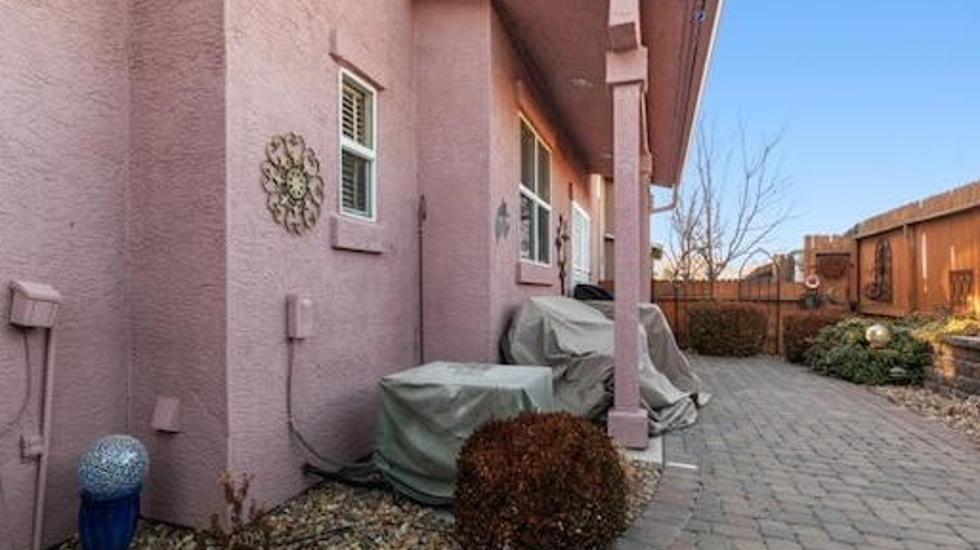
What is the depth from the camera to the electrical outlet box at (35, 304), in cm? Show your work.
Opposite edges: (9, 299), (63, 299)
Real size parallel to the image plane ≈ 24.7 cm
Size in pixels = 63 - 9 = 54 px
Focal length ≈ 570 px
Depth = focal length × real size / size in pixels = 570 × 24.7 / 54 = 260.7 cm
